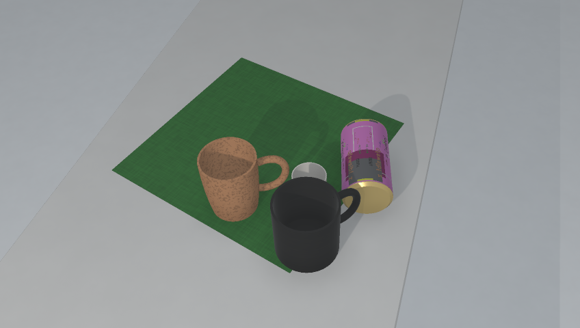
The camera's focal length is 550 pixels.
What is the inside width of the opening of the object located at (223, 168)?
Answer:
7.0 centimeters
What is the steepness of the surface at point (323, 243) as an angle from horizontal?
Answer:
90 deg
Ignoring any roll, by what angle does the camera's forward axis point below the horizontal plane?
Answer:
48 deg
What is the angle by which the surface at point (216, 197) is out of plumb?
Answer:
3 deg
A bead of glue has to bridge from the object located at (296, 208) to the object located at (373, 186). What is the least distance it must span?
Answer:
0.4 centimeters
